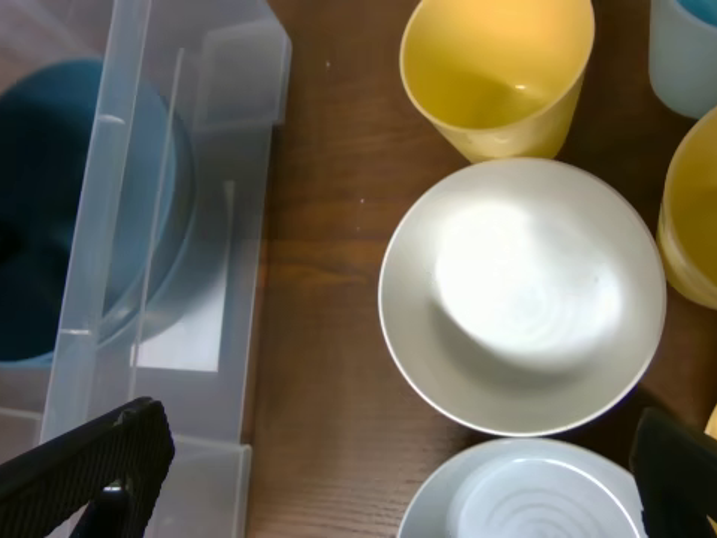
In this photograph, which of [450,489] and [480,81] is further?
[480,81]

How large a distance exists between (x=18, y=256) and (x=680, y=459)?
34.2 centimetres

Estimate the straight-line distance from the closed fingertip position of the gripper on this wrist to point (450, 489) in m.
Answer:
0.147

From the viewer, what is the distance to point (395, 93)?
0.293m

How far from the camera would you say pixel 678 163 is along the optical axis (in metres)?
0.153

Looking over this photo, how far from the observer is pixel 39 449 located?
0.241 ft

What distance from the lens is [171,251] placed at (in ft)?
0.801

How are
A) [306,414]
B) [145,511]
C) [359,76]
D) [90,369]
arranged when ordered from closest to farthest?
[145,511] → [90,369] → [306,414] → [359,76]

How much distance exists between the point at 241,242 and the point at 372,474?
16.2 cm

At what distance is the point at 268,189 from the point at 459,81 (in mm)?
142

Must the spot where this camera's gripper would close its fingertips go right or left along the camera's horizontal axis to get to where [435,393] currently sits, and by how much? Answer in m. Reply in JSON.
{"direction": "right", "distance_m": 0.027}

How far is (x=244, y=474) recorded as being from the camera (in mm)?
290

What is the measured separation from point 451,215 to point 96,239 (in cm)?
15.3

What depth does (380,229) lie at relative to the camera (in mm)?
282

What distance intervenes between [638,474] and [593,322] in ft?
0.483

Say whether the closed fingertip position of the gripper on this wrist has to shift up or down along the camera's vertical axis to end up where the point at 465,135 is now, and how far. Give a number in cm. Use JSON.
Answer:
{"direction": "up", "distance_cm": 8.7}

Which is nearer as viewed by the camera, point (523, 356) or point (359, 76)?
point (523, 356)

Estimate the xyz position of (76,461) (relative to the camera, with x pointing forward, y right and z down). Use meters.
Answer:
(0.073, -0.041, 0.028)

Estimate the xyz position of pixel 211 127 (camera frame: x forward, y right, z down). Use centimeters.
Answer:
(33.9, -10.0, -9.7)

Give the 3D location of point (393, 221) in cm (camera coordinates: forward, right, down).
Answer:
(28.0, 2.1, -2.7)

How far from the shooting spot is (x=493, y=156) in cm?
21.1

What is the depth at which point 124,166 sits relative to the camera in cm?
19.5

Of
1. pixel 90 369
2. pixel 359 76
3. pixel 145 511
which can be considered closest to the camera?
pixel 145 511

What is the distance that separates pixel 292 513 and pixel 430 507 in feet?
0.321

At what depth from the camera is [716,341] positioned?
0.204 metres

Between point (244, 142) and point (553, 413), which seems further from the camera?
point (244, 142)

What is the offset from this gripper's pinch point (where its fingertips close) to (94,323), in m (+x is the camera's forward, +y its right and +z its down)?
(0.090, -0.103, -0.015)
